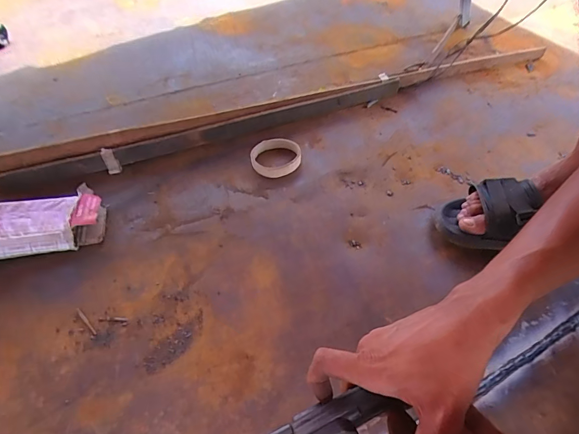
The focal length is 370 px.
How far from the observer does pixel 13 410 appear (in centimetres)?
40.9

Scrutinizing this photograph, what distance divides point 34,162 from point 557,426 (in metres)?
0.798

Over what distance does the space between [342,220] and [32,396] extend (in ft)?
1.427

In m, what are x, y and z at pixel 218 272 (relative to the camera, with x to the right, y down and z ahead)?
(-0.097, 0.077, 0.517)

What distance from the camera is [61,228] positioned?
0.530m

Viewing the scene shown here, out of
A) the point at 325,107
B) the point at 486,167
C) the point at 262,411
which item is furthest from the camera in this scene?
the point at 325,107

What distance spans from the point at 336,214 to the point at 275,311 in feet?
0.617

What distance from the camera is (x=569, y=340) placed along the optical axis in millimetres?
430

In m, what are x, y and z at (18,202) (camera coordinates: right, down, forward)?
(-0.391, -0.021, 0.558)

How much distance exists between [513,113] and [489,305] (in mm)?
681

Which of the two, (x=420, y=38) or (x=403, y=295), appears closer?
(x=403, y=295)

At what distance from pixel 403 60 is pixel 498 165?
51.0cm

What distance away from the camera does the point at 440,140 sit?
718 millimetres

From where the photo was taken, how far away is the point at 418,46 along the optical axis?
1.051m

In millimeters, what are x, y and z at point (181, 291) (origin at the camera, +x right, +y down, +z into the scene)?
(-143, 99, 500)

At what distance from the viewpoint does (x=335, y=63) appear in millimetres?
970

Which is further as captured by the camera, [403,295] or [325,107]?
[325,107]

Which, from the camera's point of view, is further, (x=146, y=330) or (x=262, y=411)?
(x=146, y=330)

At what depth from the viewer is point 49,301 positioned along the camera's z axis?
0.493 meters

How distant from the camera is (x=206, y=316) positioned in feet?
1.554

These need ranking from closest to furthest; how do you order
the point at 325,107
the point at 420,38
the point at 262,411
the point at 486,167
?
the point at 262,411, the point at 486,167, the point at 325,107, the point at 420,38

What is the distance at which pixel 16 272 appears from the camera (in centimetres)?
51.5

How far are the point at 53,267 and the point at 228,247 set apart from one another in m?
0.235
